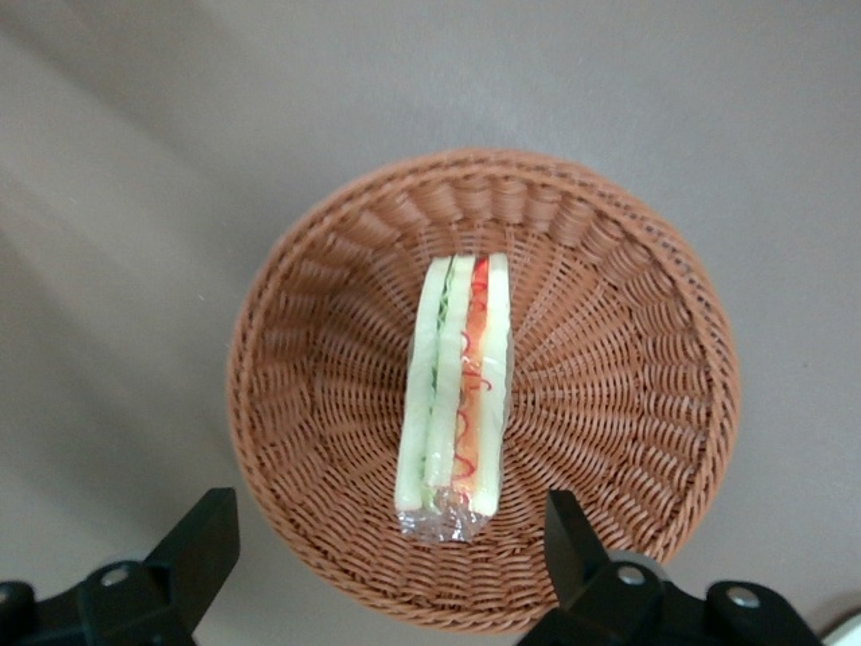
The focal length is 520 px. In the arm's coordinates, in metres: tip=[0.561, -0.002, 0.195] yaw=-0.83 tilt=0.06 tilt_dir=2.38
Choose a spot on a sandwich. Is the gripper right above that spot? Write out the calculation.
Sandwich: at (456, 389)
Going straight down, the gripper lands at: (419, 410)
Error right in the image ≈ 0.017 m
Error up in the image ≈ 0.009 m
Image right, in the arm's axes = (cos(yaw), sin(yaw)) = (cos(-0.83), sin(-0.83)) = (0.675, -0.738)
Image up, in the arm's axes = (-sin(yaw), cos(yaw)) = (0.738, 0.675)
Move = error right × image right + error up × image up = 0.017 × (0.675, -0.738) + 0.009 × (0.738, 0.675) = (0.018, -0.006) m
Goal = tip + move = (0.561, -0.002) + (0.018, -0.006) = (0.579, -0.008) m
Distance to move = √(0.018² + (-0.006)²) = 0.019 m
Lined up (within 0.02 m)? 0.019 < 0.02, so yes
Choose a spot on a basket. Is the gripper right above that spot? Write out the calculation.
Basket: at (323, 308)
Going straight down, the gripper lands at: (419, 410)
Error right in the image ≈ -0.068 m
Error up in the image ≈ 0.037 m
Image right, in the arm's axes = (cos(yaw), sin(yaw)) = (cos(-0.83), sin(-0.83)) = (0.675, -0.738)
Image up, in the arm's axes = (-sin(yaw), cos(yaw)) = (0.738, 0.675)
Move = error right × image right + error up × image up = -0.068 × (0.675, -0.738) + 0.037 × (0.738, 0.675) = (-0.019, 0.075) m
Goal = tip + move = (0.561, -0.002) + (-0.019, 0.075) = (0.542, 0.073) m
Distance to move = √((-0.019)² + 0.075²) = 0.077 m
Lined up (within 0.02 m)? 0.077 ≥ 0.02, so no
